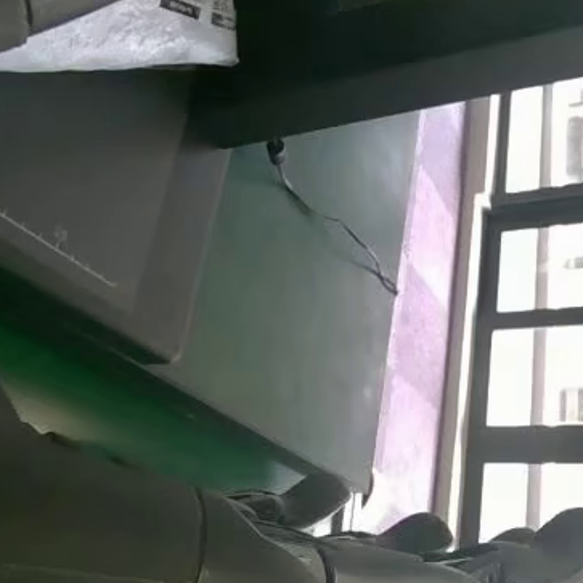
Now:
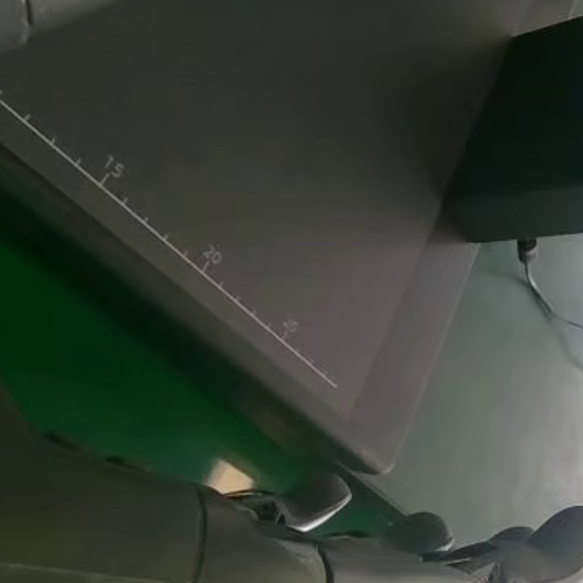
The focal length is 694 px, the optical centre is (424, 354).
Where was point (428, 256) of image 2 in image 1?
[181, 163]
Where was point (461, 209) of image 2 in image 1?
[207, 116]
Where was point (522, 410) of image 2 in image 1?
[298, 300]
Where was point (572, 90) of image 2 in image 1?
[291, 2]
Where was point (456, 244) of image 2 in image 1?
[207, 151]
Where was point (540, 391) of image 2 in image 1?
[312, 282]
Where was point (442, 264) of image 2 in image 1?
[197, 170]
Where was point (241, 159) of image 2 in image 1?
out of view
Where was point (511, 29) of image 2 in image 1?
out of view
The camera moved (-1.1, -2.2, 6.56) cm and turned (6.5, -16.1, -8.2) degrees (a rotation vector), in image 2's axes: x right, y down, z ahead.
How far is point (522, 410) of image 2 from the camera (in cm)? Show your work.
Match in image 1: (298, 300)
Lens distortion: small
Corrected for the turn = (298, 300) rotated by (-6.5, 16.1, 8.2) degrees = (497, 376)
Disparity in y = 376 - 410 = -34 px
Pixels from centre = 376 - 354 = 22 px
Depth = (focal length * move down - pixels from centre * move ahead) / disparity = (694 * (-2.2) - 22 * 6.56) / (-34) = (-1526.8 - 144.32) / (-34) = -1671.12 / (-34) = 49.2 cm
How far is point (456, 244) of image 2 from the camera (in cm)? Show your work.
Match in image 1: (207, 151)
Lens distortion: small
Corrected for the turn = (207, 151) rotated by (-6.5, 16.1, 8.2) degrees = (434, 227)
Disparity in x = 434 - 456 = -22 px
Pixels from centre = 434 - 424 = 10 px
Depth = (focal length * move right - pixels from centre * move ahead) / disparity = (694 * (-1.1) - 10 * 6.56) / (-22) = (-763.4 - 65.6) / (-22) = -829 / (-22) = 37.7 cm
